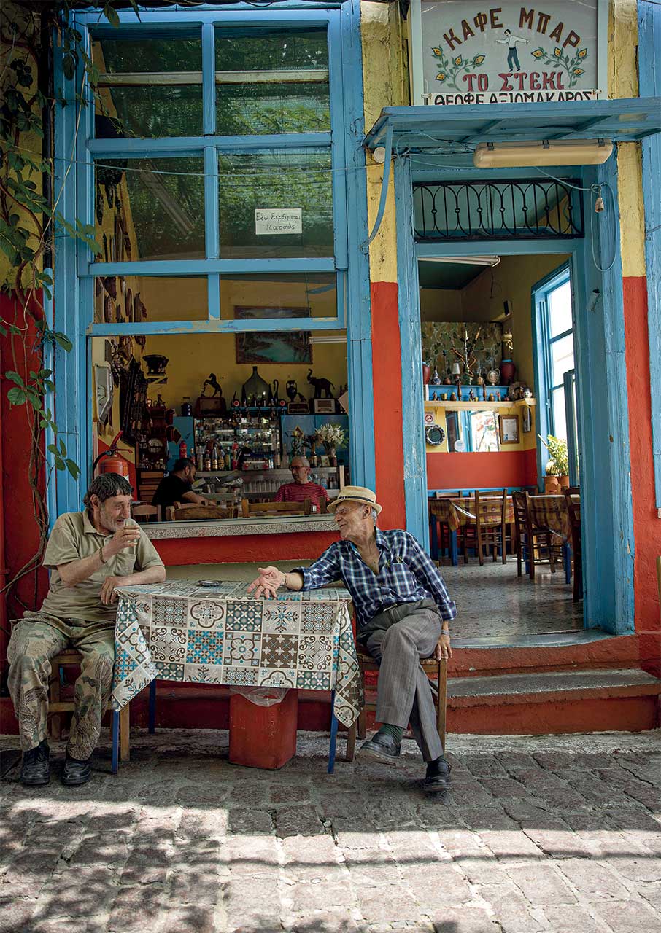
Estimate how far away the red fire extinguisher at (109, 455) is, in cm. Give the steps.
Edge pixels: (119, 431), (119, 475)
Physical size ≈ 30.8 cm
Size in pixels = 475 - 431 = 44 px
Focal length ≈ 820 px
Depth = focal length · physical size / size in pixels = 820 · 30.8 / 44 = 574.0 cm
